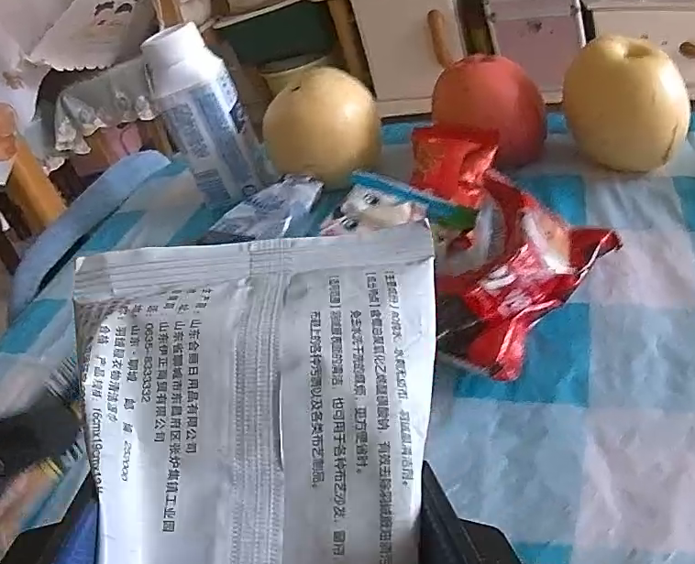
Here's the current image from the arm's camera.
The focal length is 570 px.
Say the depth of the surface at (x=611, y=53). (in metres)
0.279 metres
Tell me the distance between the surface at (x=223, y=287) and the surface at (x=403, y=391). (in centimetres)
5.0 centimetres
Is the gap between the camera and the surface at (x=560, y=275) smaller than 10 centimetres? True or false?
False
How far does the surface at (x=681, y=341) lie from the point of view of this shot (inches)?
8.2 inches
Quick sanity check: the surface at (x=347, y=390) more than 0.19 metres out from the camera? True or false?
False
